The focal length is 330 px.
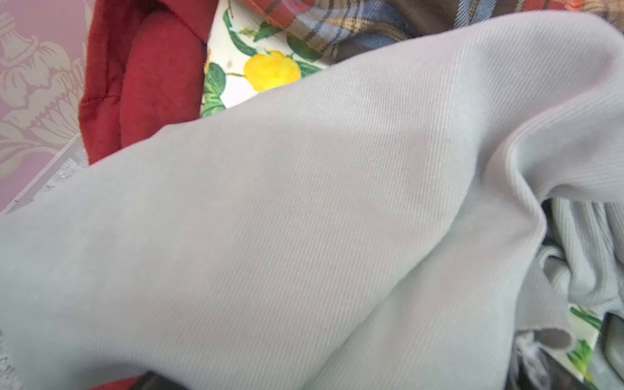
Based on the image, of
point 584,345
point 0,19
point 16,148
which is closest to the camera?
point 584,345

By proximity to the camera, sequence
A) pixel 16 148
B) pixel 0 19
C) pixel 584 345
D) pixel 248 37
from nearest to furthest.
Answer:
1. pixel 584 345
2. pixel 248 37
3. pixel 0 19
4. pixel 16 148

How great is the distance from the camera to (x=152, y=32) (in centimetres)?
16.0

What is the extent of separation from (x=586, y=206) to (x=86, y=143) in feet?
0.678

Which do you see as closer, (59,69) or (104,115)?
(104,115)

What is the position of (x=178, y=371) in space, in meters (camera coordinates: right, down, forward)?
(-0.027, 0.034, 0.075)

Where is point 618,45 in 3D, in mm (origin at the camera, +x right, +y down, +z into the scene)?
(69, -32, 65)

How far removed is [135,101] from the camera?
0.151 m

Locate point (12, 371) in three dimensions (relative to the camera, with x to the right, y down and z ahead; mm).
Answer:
(-126, 70, 167)

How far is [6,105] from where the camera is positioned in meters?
0.280

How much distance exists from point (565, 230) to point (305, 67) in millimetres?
119

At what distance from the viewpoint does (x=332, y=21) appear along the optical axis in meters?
0.132

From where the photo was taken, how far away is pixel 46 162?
0.315 m

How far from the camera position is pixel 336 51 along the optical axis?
13.7 centimetres

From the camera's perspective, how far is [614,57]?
0.066 m

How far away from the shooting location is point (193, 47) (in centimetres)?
15.9

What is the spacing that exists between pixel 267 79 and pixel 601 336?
181mm

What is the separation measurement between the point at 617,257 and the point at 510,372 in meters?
0.069

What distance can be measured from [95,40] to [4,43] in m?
0.180

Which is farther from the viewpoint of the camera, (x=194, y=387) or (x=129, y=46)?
(x=129, y=46)

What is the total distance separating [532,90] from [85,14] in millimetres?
384

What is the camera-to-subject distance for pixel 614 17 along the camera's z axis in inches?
4.43

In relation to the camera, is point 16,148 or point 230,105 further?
point 16,148
